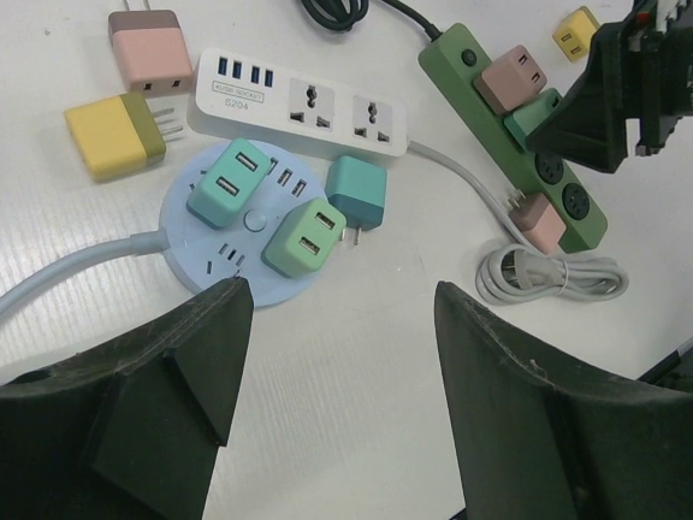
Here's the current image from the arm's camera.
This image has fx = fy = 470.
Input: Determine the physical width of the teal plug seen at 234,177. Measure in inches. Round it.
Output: 1 in
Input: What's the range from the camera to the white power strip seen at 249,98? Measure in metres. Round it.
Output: 0.31 m
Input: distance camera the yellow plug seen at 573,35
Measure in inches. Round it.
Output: 20 in
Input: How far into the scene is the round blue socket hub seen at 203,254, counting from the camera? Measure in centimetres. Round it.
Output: 28 cm
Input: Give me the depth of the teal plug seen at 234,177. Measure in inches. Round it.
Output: 10 in
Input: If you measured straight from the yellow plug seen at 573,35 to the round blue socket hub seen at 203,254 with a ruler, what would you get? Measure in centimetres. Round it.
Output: 46 cm
